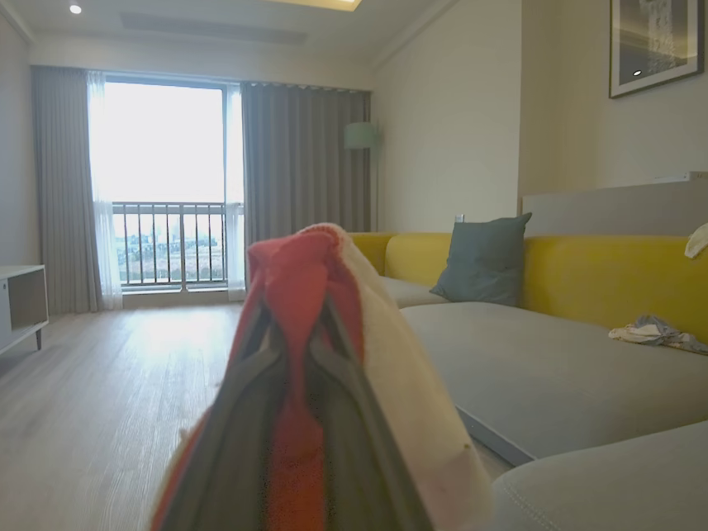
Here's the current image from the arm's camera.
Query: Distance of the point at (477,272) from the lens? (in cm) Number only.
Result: 191.4
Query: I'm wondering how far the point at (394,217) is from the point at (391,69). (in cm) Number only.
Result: 124.4
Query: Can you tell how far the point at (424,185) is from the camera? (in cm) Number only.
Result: 306.4
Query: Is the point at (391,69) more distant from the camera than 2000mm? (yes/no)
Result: Yes
